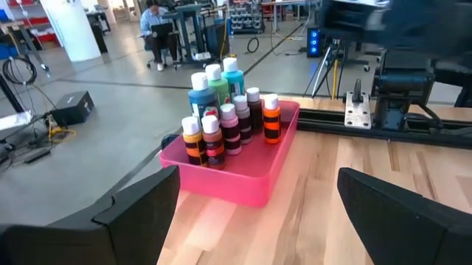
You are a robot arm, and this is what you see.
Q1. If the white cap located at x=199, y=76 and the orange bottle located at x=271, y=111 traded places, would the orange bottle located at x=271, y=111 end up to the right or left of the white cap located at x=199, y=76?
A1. Left

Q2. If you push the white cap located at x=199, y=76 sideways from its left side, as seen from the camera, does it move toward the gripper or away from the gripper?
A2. Toward the gripper

